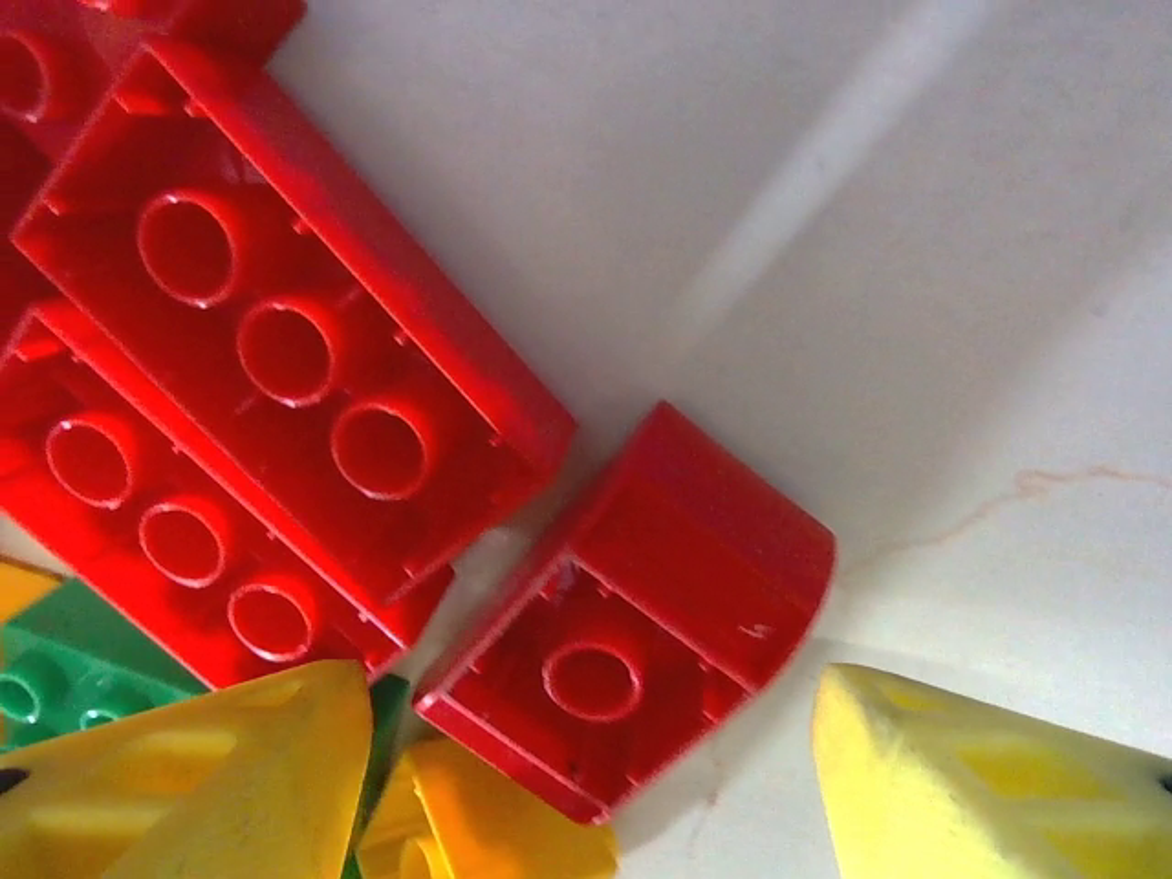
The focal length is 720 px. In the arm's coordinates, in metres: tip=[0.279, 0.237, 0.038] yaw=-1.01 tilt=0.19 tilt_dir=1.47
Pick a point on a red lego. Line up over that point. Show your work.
Red lego: at (672, 590)
Spot straight below the gripper: (594, 691)
Gap right in the image ≈ 0.010 m
Gap up in the image ≈ 0.016 m
Image right, in the arm's axes = (cos(yaw), sin(yaw)) = (cos(-1.01), sin(-1.01)) = (0.532, -0.847)
Image up, in the arm's axes = (-sin(yaw), cos(yaw)) = (0.847, 0.532)
Move = gap right * image right + gap up * image up = 0.010 * (0.532, -0.847) + 0.016 * (0.847, 0.532) = (0.019, 0.000) m
Target = tip + move = (0.279, 0.237) + (0.019, 0.000) = (0.298, 0.237) m
Distance to move = sqrt(0.019^2 + 0.000^2) = 0.019 m
Lined up before moving (within 0.02 m)? 0.019 < 0.02, so yes
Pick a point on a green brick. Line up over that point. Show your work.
Green brick: at (83, 669)
Spot straight below the gripper: (594, 691)
Gap right in the image ≈ -0.082 m
Gap up in the image ≈ -0.010 m (as if seen from straight overhead; perspective puts the point's pixel above the landing spot)
Image right, in the arm's axes = (cos(yaw), sin(yaw)) = (cos(-1.01), sin(-1.01)) = (0.532, -0.847)
Image up, in the arm's axes = (-sin(yaw), cos(yaw)) = (0.847, 0.532)
Move = gap right * image right + gap up * image up = -0.082 * (0.532, -0.847) + (-0.010) * (0.847, 0.532) = (-0.052, 0.064) m
Target = tip + move = (0.279, 0.237) + (-0.052, 0.064) = (0.227, 0.301) m
Distance to move = sqrt((-0.052)^2 + 0.064^2) = 0.082 m
Lined up before moving (within 0.02 m)? 0.082 >= 0.02, so no
